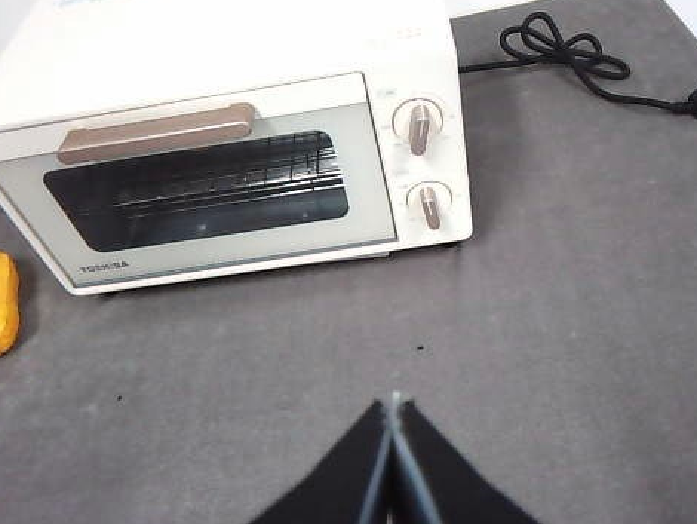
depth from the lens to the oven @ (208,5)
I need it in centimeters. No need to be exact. It's roughly 56 centimeters from the lens.
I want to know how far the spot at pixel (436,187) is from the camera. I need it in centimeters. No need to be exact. I'd say 53 centimeters.
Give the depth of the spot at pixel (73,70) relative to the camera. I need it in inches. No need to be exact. Its depth is about 20 inches.
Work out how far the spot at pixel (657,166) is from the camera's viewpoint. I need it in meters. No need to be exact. It's 0.62 meters away.
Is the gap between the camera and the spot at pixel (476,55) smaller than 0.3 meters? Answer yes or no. no
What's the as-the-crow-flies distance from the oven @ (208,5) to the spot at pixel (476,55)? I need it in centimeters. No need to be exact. Best guess: 38 centimeters.
